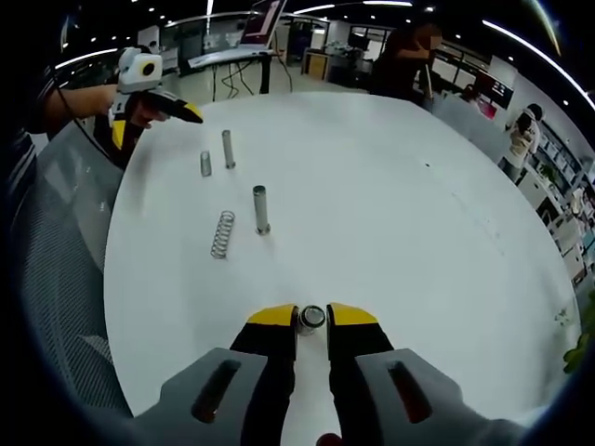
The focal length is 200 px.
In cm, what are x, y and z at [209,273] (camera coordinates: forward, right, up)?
(16.9, -9.2, -5.1)

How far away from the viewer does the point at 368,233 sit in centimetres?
22.1

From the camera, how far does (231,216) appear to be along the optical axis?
0.21 m

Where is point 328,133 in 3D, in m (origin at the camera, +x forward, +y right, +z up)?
(0.382, 0.048, 0.182)

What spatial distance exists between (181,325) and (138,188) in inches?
9.52

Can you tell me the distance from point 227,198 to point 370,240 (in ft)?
0.59

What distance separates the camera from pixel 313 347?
0.14 meters

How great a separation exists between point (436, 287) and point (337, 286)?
0.12 meters

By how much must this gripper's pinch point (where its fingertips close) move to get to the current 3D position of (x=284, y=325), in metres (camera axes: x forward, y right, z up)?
(-0.042, -0.014, 0.012)

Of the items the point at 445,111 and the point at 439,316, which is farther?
the point at 445,111

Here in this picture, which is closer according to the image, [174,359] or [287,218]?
[174,359]

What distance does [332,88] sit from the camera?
12.191 feet

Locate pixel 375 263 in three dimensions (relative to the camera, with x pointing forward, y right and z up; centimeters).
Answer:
(19.6, 7.4, -4.6)

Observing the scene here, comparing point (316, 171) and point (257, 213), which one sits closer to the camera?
point (257, 213)

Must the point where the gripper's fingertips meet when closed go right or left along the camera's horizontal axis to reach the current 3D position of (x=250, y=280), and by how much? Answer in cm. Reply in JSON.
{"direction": "left", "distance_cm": 5.5}

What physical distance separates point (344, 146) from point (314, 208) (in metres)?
0.18

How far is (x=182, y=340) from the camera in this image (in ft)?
0.40

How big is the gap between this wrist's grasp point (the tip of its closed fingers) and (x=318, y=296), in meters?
0.04

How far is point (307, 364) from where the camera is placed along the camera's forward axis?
127 mm

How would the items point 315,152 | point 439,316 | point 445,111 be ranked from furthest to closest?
point 445,111, point 315,152, point 439,316

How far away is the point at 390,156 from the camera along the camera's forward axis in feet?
1.16

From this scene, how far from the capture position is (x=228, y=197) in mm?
236

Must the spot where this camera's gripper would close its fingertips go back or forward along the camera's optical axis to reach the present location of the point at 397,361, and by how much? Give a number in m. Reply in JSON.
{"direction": "back", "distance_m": 0.077}

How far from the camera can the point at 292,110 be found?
18.18 inches

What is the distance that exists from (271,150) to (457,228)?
1.102 ft

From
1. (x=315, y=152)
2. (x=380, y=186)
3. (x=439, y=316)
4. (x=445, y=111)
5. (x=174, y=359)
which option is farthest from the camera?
(x=445, y=111)

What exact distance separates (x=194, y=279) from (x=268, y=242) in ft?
0.28
